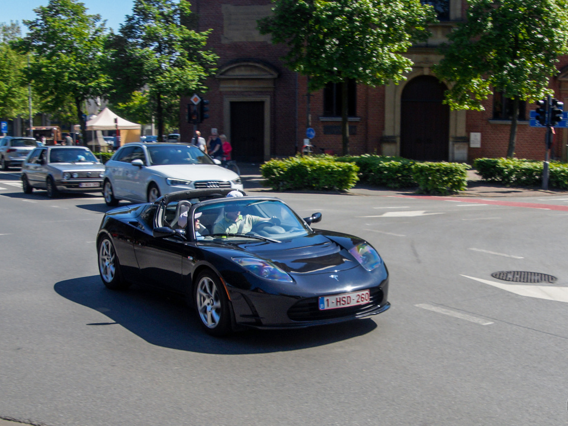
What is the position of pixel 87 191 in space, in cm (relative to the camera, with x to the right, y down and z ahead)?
(-600, -65, 1998)

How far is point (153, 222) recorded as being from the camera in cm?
713

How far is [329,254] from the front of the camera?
6.02m

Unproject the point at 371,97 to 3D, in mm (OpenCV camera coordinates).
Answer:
(4389, -5758, 32378)

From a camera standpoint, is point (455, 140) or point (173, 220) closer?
point (173, 220)

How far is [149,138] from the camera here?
6438 cm

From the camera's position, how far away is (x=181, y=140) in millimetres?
35698

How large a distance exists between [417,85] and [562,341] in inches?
1128

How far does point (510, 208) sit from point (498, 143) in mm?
16657

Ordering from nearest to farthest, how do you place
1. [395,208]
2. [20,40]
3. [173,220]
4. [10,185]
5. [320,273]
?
[320,273]
[173,220]
[395,208]
[10,185]
[20,40]

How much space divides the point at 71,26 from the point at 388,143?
660 inches

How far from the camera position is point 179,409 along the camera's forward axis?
4.18 m

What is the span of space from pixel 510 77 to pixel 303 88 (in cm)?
1098

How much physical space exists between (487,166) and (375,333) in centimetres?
2064

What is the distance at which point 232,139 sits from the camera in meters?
34.5

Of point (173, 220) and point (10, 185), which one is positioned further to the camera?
point (10, 185)

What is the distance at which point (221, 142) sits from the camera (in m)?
25.1

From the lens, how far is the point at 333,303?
5.46m

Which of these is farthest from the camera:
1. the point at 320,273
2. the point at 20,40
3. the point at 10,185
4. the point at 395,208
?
the point at 20,40

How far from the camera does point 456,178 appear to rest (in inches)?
856

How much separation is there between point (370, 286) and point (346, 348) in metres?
0.62

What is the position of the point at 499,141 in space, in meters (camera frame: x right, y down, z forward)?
(11.04, -3.67, 33.04)

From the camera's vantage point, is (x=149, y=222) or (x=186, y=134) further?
(x=186, y=134)
